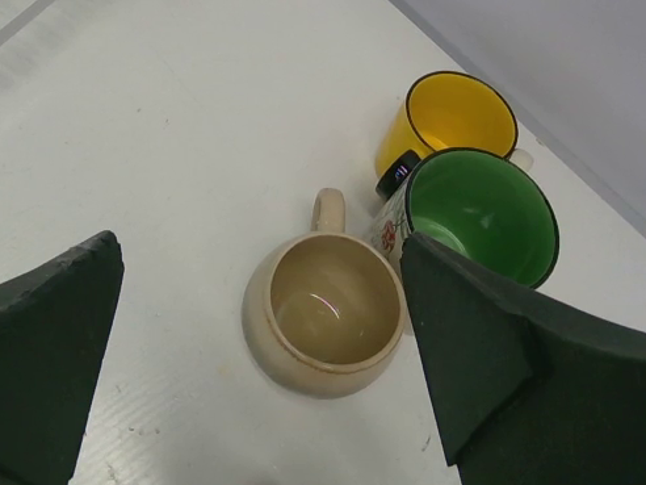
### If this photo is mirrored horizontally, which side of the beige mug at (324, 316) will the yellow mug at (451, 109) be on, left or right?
left

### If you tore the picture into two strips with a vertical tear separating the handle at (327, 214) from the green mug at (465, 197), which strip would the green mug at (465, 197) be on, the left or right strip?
right

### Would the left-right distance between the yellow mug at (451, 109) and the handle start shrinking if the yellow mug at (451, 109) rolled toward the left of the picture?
yes

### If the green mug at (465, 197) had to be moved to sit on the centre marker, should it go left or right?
left

